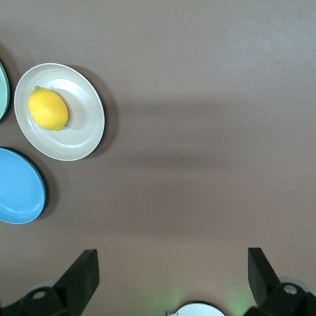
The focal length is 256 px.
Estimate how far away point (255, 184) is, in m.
0.518
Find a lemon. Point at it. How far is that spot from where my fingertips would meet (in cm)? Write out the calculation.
Where the fingertips would meet: pixel (173, 251), depth: about 16.4 cm
Lemon: pixel (48, 109), depth: about 48.2 cm
Ahead = object depth - fingertip depth = 48.2 - 16.4 = 31.8 cm
Right of the fingertips: about -25.9 cm
Down from the fingertips: about -15.4 cm
Distance = sqrt(ahead^2 + right^2 + down^2) = sqrt(31.8^2 + (-25.9)^2 + (-15.4)^2) = 43.8 cm
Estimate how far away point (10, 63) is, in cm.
52.4
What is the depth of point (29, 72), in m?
0.505
